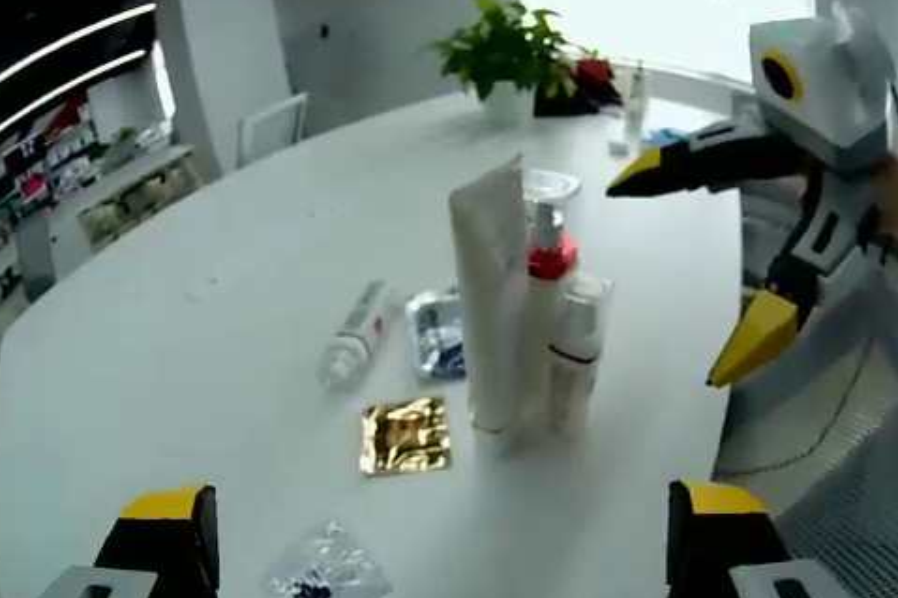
Operator: What's the camera's distance to the gold foil sachet at <405, 435>?
Robot: Roughly 27.8 centimetres.
Operator: Which of the potted plant and the silvery-blue sachet at <435, 332> is at the greater distance from the camera?
Robot: The potted plant.
Operator: The gold foil sachet at <405, 435>: how wide?
Robot: Roughly 6.4 centimetres.
